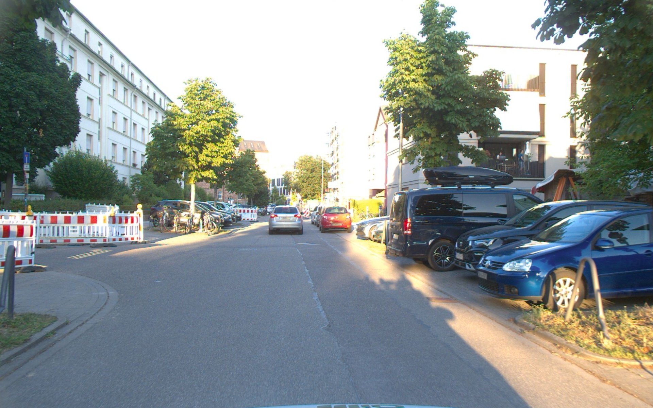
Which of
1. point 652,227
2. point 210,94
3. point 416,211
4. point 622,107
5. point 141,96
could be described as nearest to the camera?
point 622,107

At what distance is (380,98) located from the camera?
2132 cm

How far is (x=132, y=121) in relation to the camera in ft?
198

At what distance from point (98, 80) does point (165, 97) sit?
28.7 m

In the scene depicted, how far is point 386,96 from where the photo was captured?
21.1 meters

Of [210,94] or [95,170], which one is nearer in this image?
[210,94]

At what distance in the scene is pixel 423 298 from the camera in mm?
9588

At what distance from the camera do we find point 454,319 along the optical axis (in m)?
7.79

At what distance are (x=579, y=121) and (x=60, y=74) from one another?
23.2m

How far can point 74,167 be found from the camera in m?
35.6

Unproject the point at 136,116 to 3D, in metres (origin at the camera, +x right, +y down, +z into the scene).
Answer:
(-22.07, -9.08, 62.15)

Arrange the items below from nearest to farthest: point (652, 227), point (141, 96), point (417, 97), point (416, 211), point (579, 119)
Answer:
1. point (652, 227)
2. point (416, 211)
3. point (417, 97)
4. point (579, 119)
5. point (141, 96)

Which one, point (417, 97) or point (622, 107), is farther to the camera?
point (417, 97)

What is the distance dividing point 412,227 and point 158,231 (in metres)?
17.4

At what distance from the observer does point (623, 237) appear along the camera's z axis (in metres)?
9.33

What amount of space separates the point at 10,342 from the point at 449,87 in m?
14.4

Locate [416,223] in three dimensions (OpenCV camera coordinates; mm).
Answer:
(2005, 525, 12974)

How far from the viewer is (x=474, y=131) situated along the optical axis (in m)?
17.9

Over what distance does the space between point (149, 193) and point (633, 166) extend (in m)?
44.3

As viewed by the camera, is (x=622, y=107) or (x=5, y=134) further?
(x=5, y=134)

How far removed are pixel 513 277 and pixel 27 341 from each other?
21.0ft

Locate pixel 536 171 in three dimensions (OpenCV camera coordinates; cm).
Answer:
(1440, -193, 3864)

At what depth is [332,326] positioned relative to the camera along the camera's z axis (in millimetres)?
7144
